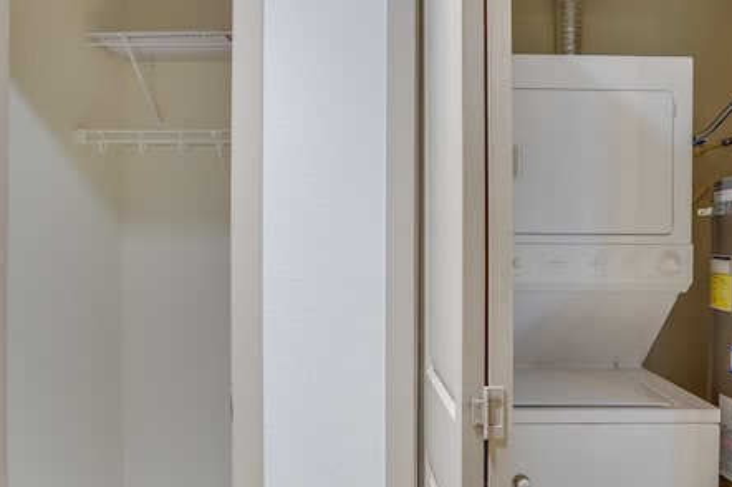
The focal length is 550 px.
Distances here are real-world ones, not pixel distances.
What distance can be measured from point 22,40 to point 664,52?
2.27m

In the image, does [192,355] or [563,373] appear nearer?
[563,373]

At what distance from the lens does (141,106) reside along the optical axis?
105 inches

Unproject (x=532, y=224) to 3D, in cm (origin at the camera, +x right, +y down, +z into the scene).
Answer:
(45, -5, 146)

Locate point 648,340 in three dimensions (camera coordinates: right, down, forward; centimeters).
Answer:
(86, 30, 161)

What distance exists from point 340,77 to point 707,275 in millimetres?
1257

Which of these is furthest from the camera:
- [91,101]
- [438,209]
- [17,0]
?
[91,101]

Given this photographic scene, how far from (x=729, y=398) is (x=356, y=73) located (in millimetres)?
1262

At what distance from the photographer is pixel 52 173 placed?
2.20 meters

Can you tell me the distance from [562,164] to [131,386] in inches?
87.4

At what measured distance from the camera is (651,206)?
1458mm

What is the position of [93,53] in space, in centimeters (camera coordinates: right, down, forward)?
(-114, -80, 245)

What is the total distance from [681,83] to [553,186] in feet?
1.47

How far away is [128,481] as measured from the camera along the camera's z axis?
2.67 m

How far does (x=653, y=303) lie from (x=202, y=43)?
193 cm

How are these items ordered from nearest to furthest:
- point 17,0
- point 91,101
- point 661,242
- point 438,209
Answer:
1. point 438,209
2. point 661,242
3. point 17,0
4. point 91,101

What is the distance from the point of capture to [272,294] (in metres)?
1.34

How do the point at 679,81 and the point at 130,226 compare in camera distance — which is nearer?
the point at 679,81

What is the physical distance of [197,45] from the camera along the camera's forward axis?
231cm

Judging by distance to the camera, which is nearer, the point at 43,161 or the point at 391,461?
the point at 391,461

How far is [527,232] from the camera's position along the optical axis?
1.46m

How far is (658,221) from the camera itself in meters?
1.45

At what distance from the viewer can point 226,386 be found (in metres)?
2.63
